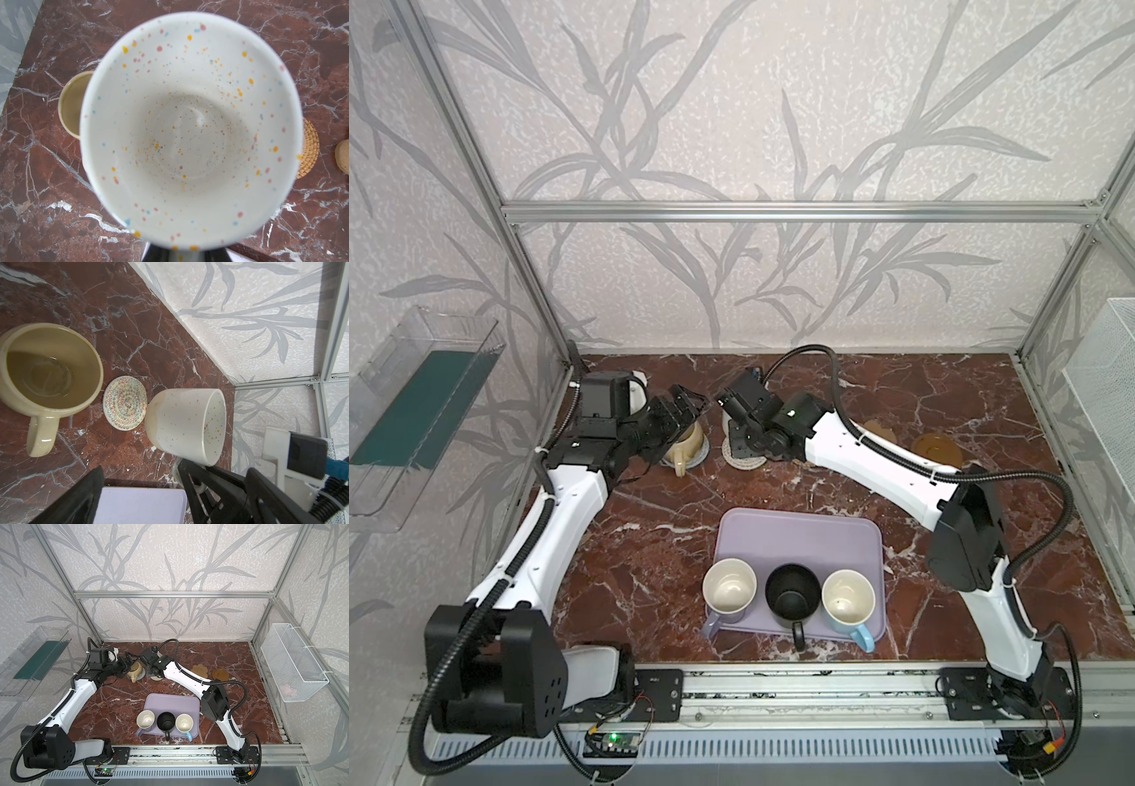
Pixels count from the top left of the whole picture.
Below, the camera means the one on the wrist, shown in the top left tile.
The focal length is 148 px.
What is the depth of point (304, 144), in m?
0.229
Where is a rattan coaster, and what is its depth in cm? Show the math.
Pixel: (309, 149)
Edges: (305, 176), (313, 125)
Apparent span = sqrt((313 - 305)^2 + (176 - 125)^2) = 52 px
Actual span ≈ 7.5 cm
Depth = focal length * actual span / apparent span = 148 * 7.5 / 52 = 21.3 cm
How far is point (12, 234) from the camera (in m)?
0.282
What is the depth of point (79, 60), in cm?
32.4
